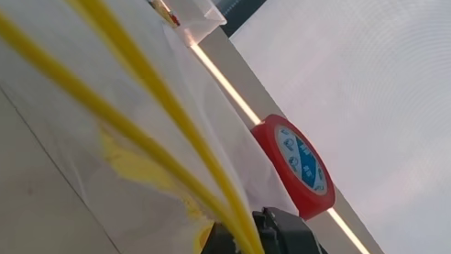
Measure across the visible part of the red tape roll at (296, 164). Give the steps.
Physical size ≈ 10.9 cm
Edge pixels: (268, 115), (324, 211)
Apparent size = sqrt((324 - 268)^2 + (211 - 115)^2) = 111 px
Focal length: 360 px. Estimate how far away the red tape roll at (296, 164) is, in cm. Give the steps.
Distance from the camera = focal length * physical size / apparent size = 360 * 10.9 / 111 = 35.4 cm
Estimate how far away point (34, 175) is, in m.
0.179
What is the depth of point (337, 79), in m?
0.697
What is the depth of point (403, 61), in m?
0.634
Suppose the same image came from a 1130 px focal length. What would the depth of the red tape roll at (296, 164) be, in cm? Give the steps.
Distance from the camera = focal length * physical size / apparent size = 1130 * 10.9 / 111 = 111.0 cm
